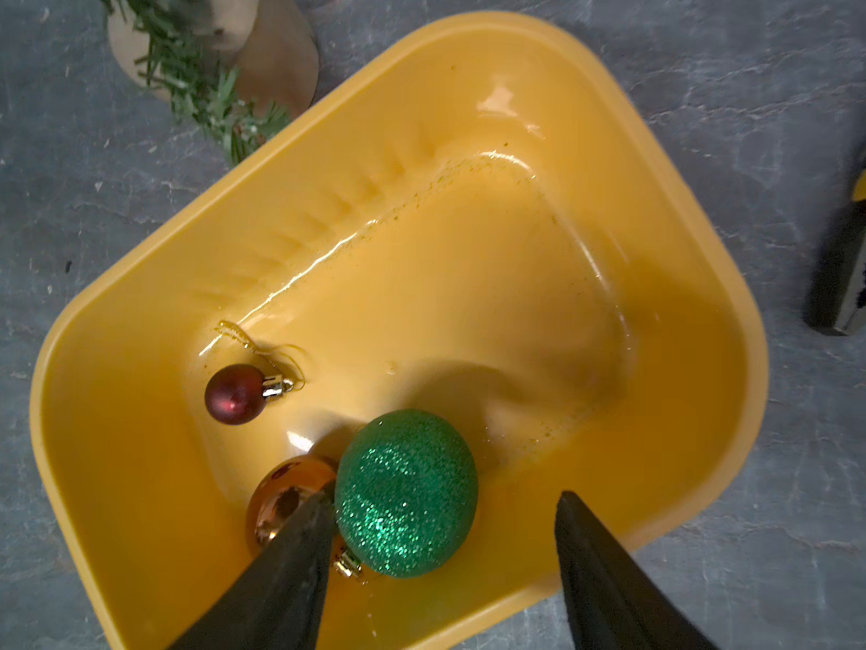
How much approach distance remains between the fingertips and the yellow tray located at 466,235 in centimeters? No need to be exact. 11
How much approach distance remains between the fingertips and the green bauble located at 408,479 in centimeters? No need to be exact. 3
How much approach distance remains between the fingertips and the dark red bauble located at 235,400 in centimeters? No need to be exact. 8
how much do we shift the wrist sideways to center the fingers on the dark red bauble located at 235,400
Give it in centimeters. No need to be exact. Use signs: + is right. -10
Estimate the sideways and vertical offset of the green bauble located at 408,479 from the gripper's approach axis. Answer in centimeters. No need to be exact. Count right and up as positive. [-1, -2]
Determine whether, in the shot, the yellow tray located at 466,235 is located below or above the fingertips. above
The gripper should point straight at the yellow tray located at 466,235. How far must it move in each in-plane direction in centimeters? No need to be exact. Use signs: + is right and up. [1, 4]
